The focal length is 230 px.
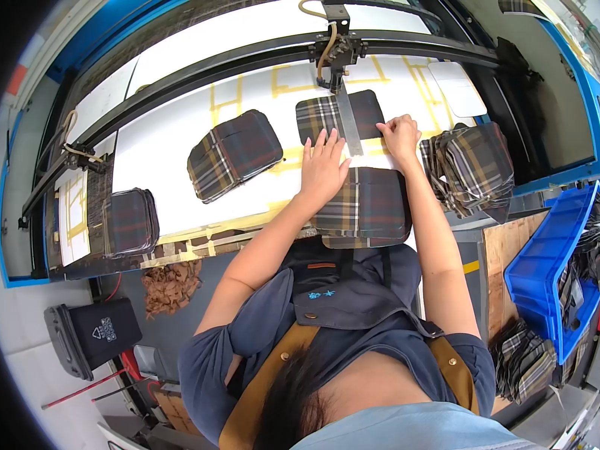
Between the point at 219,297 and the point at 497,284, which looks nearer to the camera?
the point at 219,297

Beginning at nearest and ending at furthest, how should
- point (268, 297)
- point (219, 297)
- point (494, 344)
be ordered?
point (268, 297), point (219, 297), point (494, 344)

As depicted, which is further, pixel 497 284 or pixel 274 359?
pixel 497 284

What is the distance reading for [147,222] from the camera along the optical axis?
0.453 metres

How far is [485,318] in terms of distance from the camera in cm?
45.9

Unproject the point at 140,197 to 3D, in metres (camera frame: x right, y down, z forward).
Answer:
(-0.380, -0.062, 0.444)

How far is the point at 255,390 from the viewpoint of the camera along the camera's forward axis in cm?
17.0

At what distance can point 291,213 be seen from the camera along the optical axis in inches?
16.68

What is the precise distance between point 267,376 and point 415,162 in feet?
1.385

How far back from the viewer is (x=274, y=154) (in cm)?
46.4

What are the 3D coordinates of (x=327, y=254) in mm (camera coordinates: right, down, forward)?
(69, 75, 585)

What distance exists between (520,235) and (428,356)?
548mm

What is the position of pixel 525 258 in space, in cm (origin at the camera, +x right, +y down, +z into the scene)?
(64.0, 10.1, 41.7)

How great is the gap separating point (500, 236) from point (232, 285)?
664 millimetres

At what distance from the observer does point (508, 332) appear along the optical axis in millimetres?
387

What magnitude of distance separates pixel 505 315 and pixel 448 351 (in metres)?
0.466

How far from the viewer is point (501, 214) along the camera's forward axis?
0.404 metres

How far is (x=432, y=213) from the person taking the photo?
1.210ft

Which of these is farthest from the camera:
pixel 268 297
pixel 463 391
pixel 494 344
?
pixel 494 344

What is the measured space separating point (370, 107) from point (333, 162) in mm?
179

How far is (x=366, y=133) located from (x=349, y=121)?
47mm

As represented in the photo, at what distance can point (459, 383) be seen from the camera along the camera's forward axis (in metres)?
0.168
